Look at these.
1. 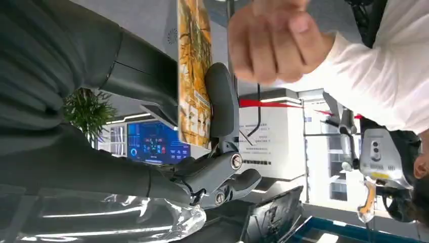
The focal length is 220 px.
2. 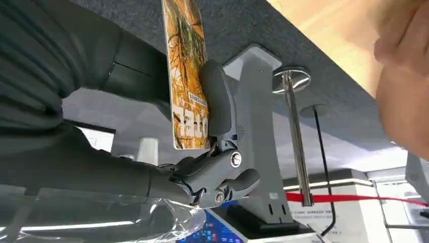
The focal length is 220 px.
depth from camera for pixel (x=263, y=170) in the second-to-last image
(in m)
around 5.4 m
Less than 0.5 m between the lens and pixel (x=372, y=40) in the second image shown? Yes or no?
yes
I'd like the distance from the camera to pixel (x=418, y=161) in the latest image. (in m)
around 2.7 m
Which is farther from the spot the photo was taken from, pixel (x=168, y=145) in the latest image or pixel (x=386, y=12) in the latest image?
pixel (x=168, y=145) in the latest image
